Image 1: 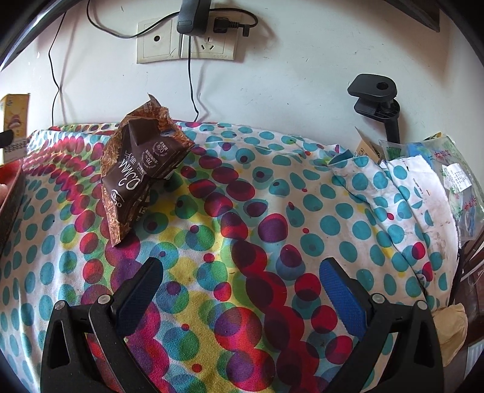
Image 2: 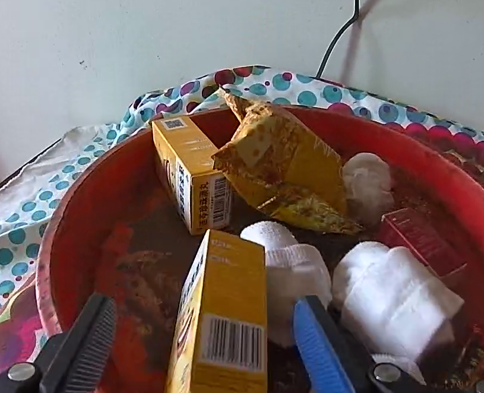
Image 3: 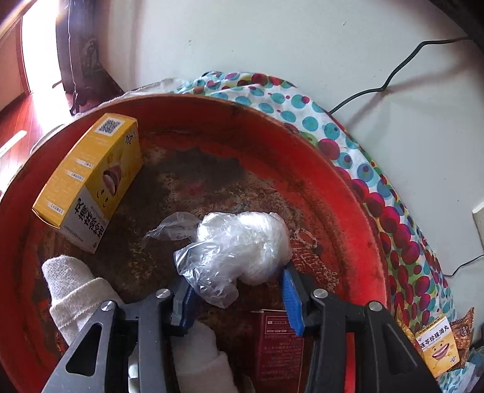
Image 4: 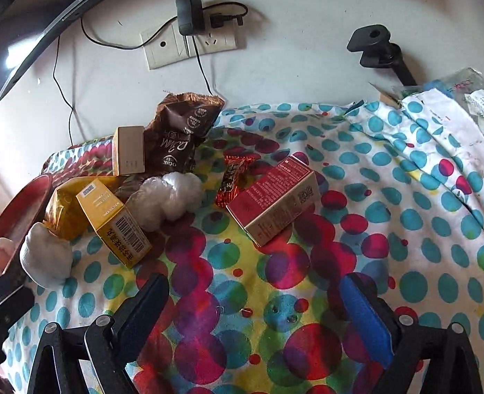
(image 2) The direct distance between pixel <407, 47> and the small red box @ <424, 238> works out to thirty-three centimetres.
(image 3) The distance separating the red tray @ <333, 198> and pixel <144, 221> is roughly sixteen centimetres.
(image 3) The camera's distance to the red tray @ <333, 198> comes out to seventeen centimetres.
